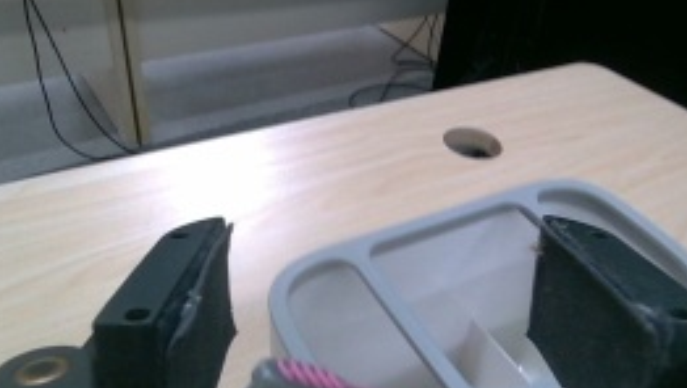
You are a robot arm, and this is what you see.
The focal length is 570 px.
What's the camera's distance to the spot at pixel <394, 208>?
(A) 0.2 m
(B) 0.4 m
(C) 0.1 m
(B) 0.4 m
Give me the depth of the spot at pixel <161, 87>.
(A) 0.9 m
(B) 1.8 m
(C) 3.3 m
(B) 1.8 m
Estimate depth: the spot at pixel <294, 85>.
(A) 4.3 m
(B) 2.9 m
(C) 6.5 m
(D) 1.9 m
(D) 1.9 m
